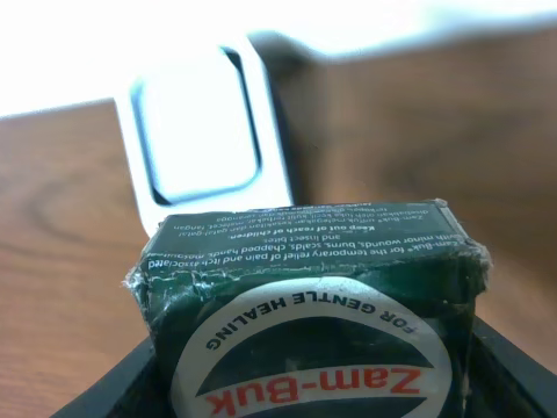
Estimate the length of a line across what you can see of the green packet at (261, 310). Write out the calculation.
Real size: about 5.7 cm
Edge pixels: (142, 313), (474, 307)
Size in the image = sqrt((474 - 142)^2 + (313 - 307)^2) = 332 px
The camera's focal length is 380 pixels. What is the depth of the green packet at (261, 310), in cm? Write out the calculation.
Distance = focal length * real size / size in the image = 380 * 5.7 / 332 = 6.5 cm
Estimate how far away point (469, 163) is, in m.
0.249
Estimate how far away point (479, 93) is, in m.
0.261
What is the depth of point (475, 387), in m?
0.065
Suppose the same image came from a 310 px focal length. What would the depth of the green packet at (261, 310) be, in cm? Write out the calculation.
Distance = focal length * real size / size in the image = 310 * 5.7 / 332 = 5.3 cm
